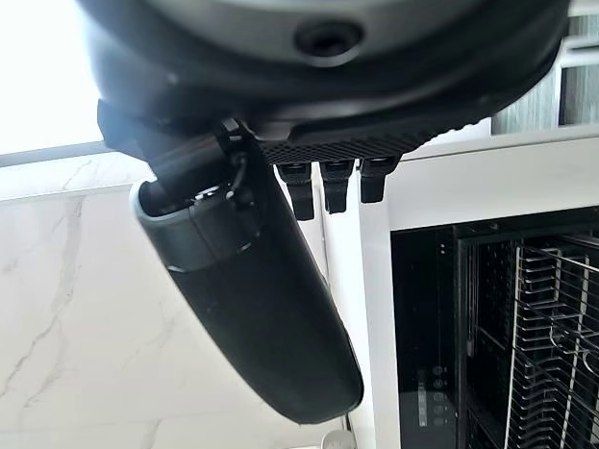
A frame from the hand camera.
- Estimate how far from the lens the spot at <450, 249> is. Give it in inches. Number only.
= 16.7
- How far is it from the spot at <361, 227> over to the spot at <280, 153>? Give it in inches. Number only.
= 12.7
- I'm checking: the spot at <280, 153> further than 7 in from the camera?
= No
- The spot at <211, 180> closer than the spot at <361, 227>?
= Yes
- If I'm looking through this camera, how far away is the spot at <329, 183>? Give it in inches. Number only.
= 5.8
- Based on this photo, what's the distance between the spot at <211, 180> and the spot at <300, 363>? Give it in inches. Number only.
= 1.9
